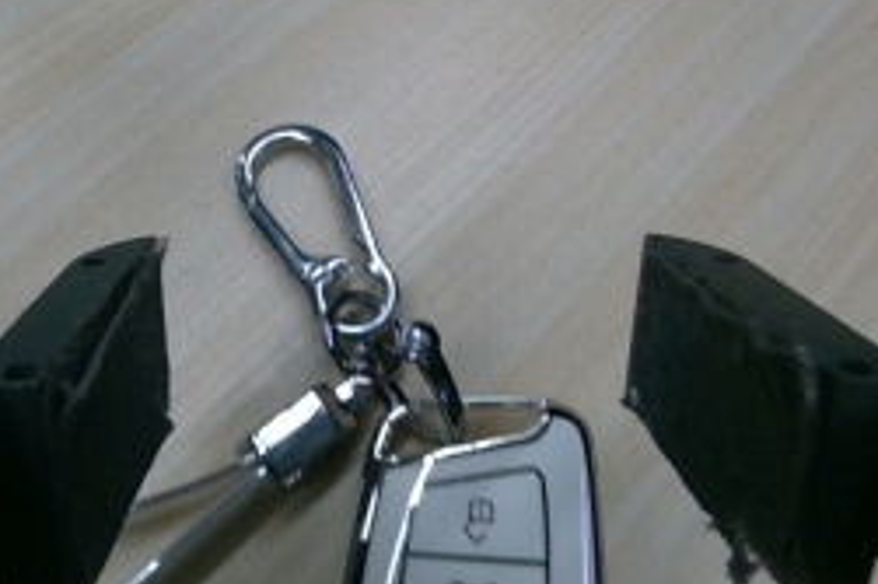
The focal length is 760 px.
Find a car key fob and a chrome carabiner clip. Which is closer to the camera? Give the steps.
Car key fob: pixel (473, 561), depth ≈ 11.2 cm
Chrome carabiner clip: pixel (351, 292), depth ≈ 13.6 cm
Comparison: 11.2 < 13.6
Closer to the camera: car key fob
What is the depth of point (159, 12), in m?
0.164
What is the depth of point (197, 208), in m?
0.148
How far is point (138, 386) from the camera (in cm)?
8.5
